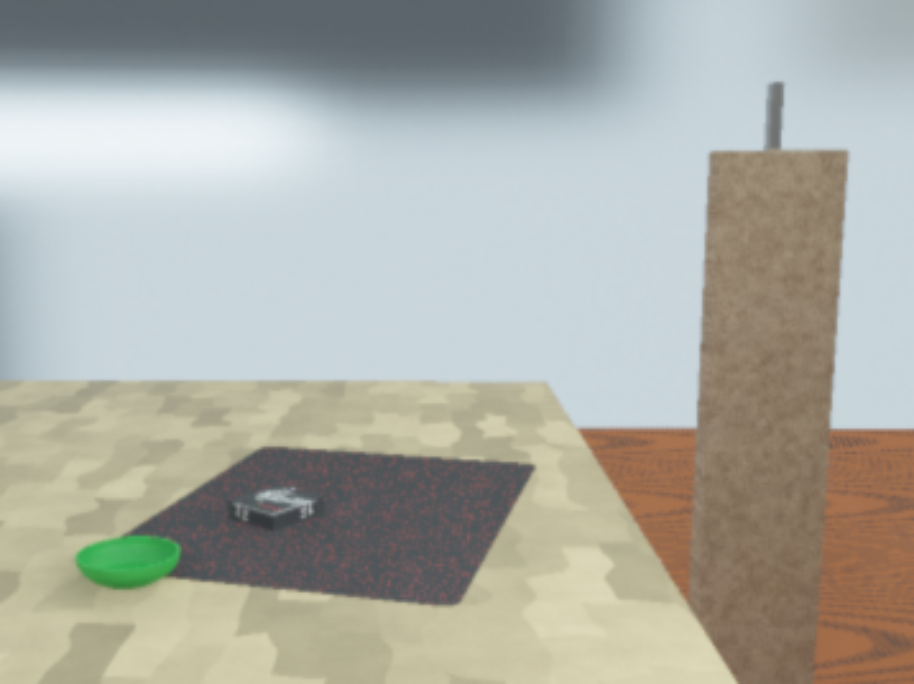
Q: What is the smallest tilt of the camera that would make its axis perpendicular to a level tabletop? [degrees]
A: 81
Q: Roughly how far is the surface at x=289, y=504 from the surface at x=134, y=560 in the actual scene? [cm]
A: 18.1
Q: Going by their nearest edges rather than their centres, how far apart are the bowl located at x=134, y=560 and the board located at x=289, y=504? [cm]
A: 12.7
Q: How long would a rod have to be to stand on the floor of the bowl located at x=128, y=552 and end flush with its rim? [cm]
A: 2.0
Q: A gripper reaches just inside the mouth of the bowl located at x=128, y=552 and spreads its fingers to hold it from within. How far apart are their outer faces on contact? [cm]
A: 8.4
